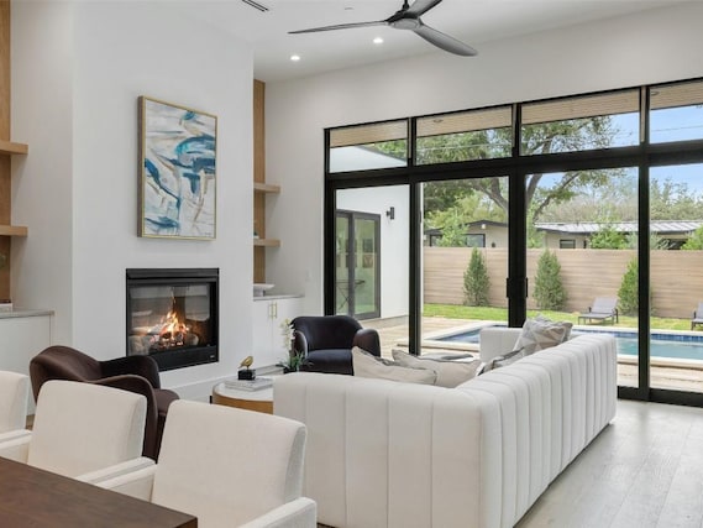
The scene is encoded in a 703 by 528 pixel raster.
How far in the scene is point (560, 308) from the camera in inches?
241

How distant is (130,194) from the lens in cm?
517

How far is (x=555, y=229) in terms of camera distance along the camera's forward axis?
241 inches

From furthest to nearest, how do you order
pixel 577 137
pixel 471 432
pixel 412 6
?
pixel 577 137, pixel 412 6, pixel 471 432

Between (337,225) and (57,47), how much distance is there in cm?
367

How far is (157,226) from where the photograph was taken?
209 inches

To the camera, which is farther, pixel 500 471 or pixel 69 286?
pixel 69 286

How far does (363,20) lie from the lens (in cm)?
579

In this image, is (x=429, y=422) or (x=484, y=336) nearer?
(x=429, y=422)

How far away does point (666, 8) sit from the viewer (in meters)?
5.51

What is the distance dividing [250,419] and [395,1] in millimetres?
4628

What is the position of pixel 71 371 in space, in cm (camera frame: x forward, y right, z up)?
(365, -163, -63)

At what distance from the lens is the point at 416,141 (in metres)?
6.97

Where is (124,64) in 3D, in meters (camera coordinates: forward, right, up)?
(5.13, -1.86, 1.62)

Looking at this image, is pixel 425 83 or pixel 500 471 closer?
pixel 500 471

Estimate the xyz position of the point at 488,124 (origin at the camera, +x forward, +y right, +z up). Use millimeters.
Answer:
(6492, 1408, 1434)

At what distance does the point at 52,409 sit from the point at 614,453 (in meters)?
3.40

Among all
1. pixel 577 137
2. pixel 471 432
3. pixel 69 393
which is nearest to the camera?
pixel 69 393

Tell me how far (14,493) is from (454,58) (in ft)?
20.1

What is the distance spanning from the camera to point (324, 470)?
2.84 m

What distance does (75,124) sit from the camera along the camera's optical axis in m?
4.74

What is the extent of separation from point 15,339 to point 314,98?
4.40 metres

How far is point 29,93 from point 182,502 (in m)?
4.35
